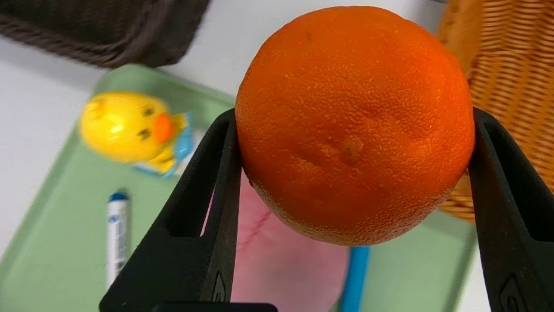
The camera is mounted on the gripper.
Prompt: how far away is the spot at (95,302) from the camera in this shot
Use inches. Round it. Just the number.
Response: 14

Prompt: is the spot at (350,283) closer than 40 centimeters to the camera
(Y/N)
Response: Y

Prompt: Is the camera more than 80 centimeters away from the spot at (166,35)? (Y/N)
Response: N

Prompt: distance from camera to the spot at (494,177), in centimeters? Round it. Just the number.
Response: 9

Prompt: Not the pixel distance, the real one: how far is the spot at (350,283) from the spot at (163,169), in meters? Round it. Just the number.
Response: 0.18

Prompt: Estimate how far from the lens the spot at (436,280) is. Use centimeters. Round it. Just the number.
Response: 30

